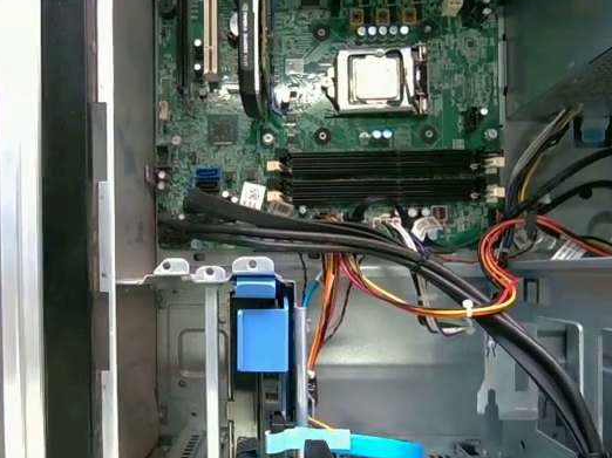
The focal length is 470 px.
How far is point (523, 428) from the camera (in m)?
0.308
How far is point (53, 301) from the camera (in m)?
0.180
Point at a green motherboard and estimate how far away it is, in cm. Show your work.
Position in the image: (210, 141)
Endpoints: (157, 103), (498, 103)
Size in the image = 498 - 157 = 341 px
True size ≈ 24.5 cm
Distance = focal length × true size / size in the image = 470 × 24.5 / 341 = 33.8 cm
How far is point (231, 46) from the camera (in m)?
0.333
